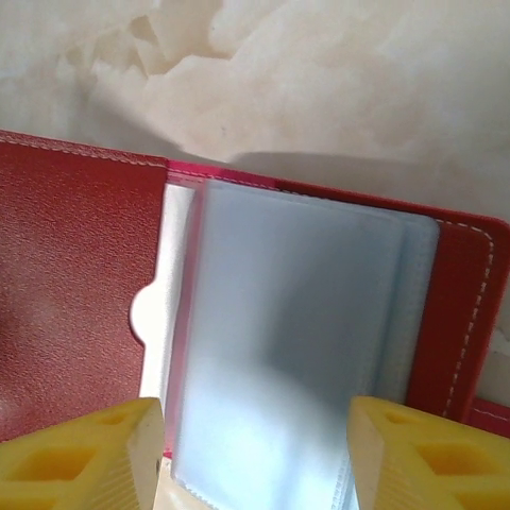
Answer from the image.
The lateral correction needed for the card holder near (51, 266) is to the left.
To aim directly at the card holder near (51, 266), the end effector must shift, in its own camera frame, up.
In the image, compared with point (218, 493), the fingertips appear higher.
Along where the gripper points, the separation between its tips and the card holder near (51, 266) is 0.052 m.
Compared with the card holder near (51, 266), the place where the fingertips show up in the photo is lower.
